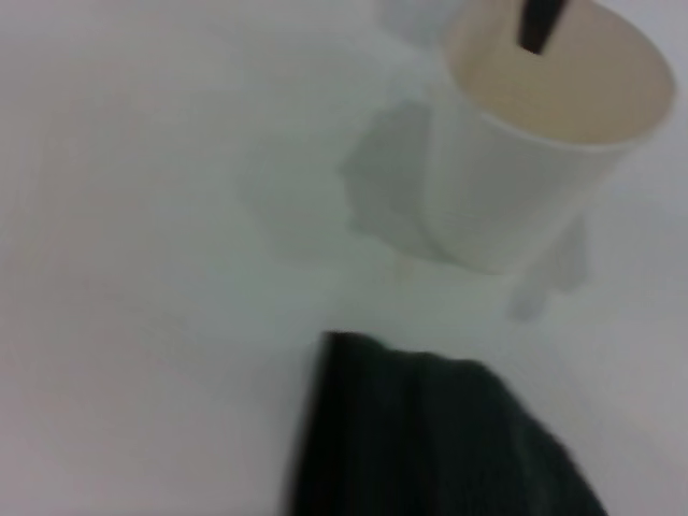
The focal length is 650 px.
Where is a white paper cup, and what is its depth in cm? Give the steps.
Pixel: (502, 190)
Edges: (442, 51), (595, 188)
Apparent size = √((595 − 442)² + (188 − 51)²) = 205 px
Actual size ≈ 6.7 cm
Distance from the camera = focal length × actual size / apparent size = 650 × 6.7 / 205 = 21.2 cm
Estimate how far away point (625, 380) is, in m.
0.24
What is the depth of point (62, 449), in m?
0.21
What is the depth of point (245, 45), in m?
0.31
